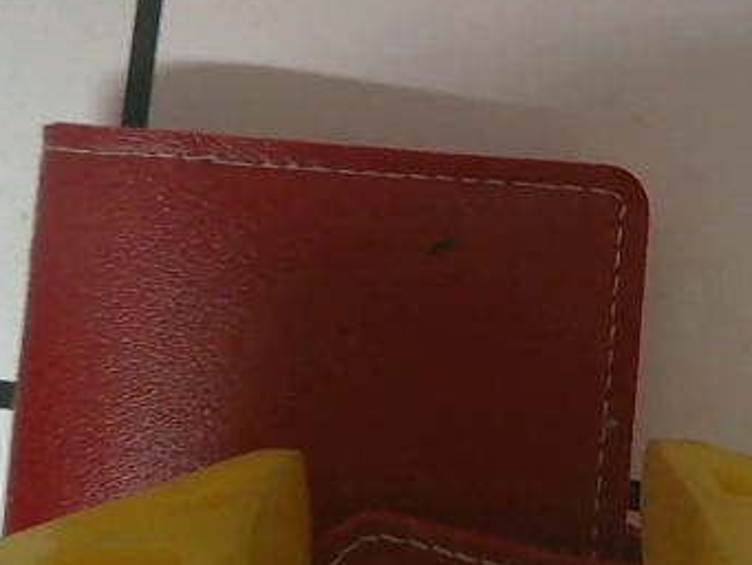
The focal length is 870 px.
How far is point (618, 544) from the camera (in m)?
0.097
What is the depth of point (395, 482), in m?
0.097
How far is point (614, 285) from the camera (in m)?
0.100
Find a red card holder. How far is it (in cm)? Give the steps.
Position in the image: (417, 318)
Edges: (17, 395), (629, 442)
Size in pixels = √((629 - 17)² + (442 - 395)²) = 614 px
Actual size ≈ 7.2 cm
Distance from the camera = focal length · actual size / size in pixels = 870 · 7.2 / 614 = 10.2 cm
